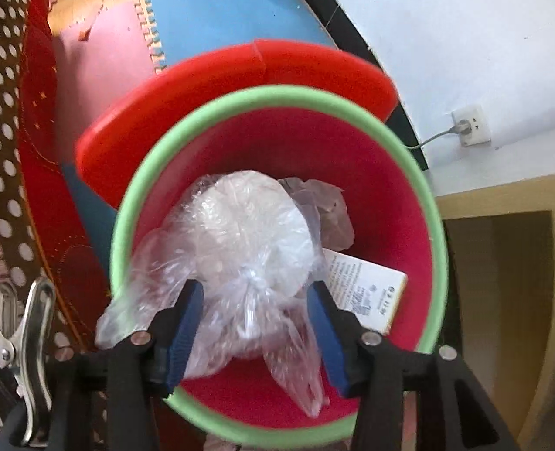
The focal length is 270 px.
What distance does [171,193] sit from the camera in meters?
0.186

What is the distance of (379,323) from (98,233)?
648 mm

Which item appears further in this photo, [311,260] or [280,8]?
[280,8]

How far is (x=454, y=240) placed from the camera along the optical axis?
0.644m

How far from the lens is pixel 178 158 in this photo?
0.161 m

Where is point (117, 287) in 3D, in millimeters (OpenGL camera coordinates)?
(-95, -38, -135)

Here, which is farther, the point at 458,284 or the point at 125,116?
the point at 458,284

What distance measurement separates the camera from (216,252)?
0.628ft

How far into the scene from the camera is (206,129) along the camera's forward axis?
0.525ft

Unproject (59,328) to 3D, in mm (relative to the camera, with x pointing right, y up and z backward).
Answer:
(-300, -151, -259)

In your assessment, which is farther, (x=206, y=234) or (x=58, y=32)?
(x=58, y=32)

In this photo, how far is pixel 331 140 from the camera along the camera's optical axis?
218 millimetres

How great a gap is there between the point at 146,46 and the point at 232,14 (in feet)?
0.982

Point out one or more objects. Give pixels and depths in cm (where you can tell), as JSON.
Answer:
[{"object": "bin", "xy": [436, 225], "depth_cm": 19.4}, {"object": "printed white carton", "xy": [368, 290], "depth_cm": 19.7}, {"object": "knotted clear plastic bag", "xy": [251, 242]}]

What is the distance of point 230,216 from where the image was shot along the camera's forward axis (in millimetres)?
202

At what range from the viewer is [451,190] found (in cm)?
23.2

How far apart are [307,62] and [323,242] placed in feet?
0.586
